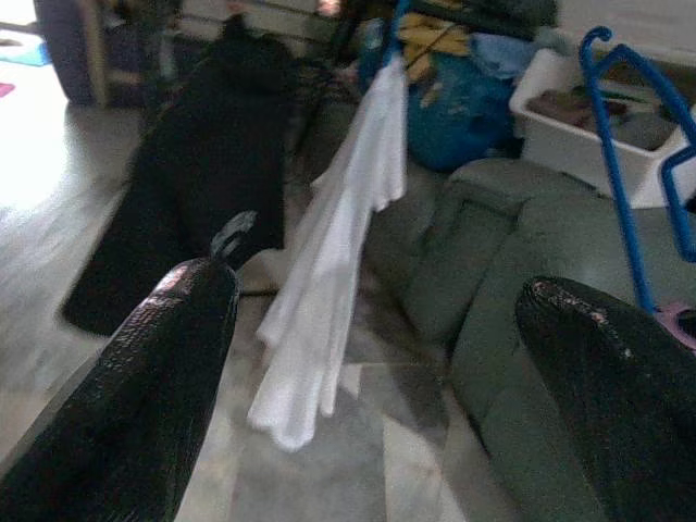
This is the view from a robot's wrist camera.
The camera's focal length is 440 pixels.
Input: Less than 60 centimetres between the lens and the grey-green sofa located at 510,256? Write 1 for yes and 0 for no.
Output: 0
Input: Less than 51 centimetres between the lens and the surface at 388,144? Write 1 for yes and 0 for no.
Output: 0
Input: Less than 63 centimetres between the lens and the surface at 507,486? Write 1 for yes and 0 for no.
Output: 0
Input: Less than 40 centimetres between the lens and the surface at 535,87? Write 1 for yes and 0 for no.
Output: 0
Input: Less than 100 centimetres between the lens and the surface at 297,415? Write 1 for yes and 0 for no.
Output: 1
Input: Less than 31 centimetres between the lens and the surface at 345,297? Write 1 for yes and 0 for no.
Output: 0
